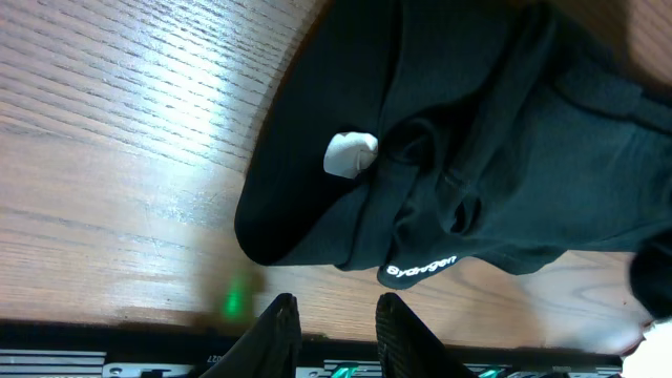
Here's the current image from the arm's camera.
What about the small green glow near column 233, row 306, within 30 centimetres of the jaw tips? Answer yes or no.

Yes

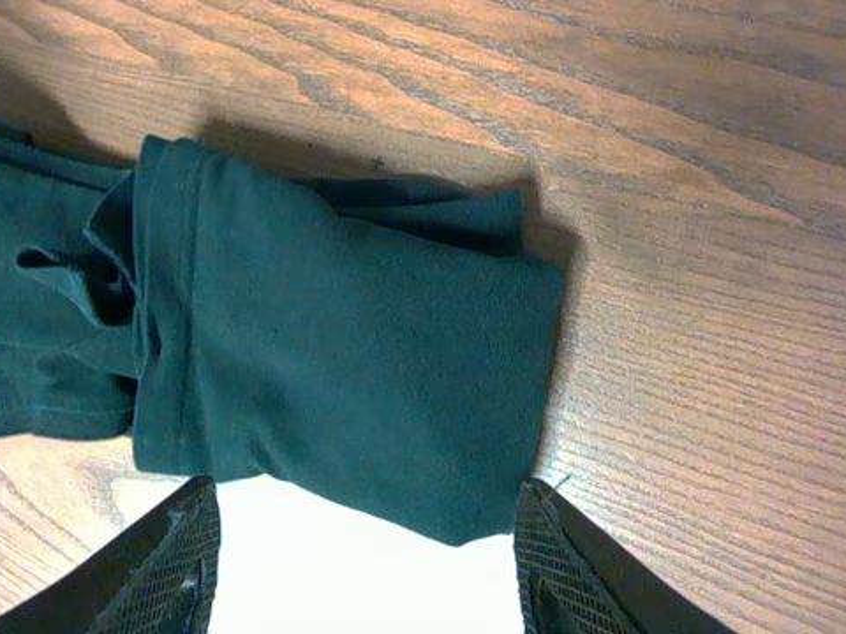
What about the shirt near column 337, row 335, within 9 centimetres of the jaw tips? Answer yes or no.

No

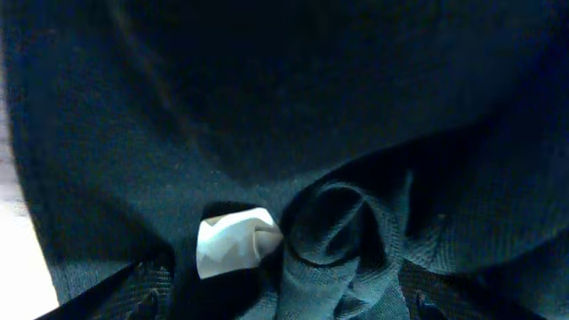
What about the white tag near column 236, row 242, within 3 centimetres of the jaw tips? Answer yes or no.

Yes

